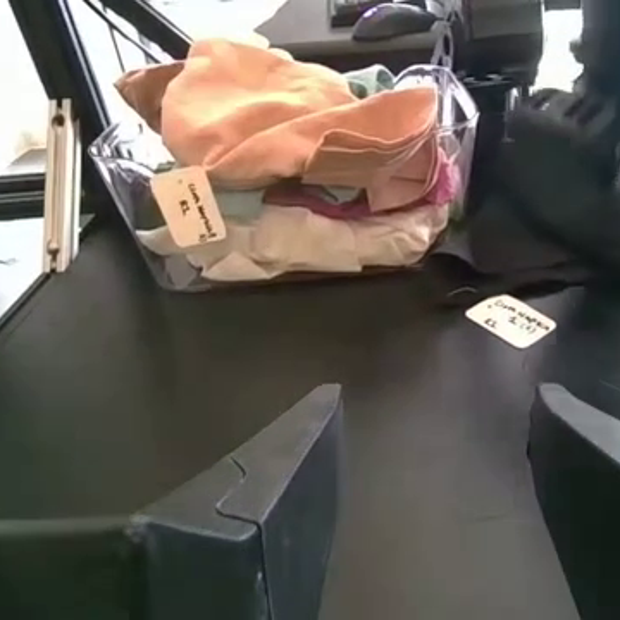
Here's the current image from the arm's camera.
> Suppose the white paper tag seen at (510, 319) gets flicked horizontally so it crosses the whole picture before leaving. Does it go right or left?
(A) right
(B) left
B
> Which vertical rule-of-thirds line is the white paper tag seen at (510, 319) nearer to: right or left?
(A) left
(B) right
B
